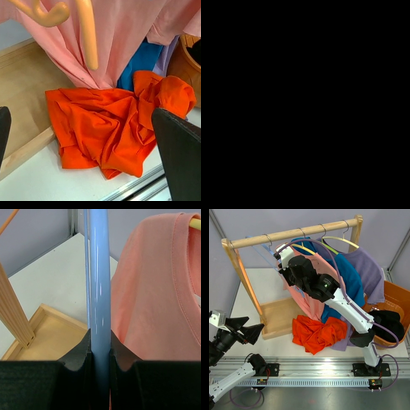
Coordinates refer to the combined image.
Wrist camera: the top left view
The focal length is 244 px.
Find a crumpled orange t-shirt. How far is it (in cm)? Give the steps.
Position in the image: (116, 125)
Edges: (118, 88), (137, 176)
Apparent size = √((137 - 118)² + (176 - 88)²) = 90 px
Physical size ≈ 18.5 cm
Depth = focal length × physical size / apparent size = 244 × 18.5 / 90 = 50.2 cm
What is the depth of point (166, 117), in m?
0.129
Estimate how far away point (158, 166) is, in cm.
57.2
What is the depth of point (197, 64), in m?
0.565
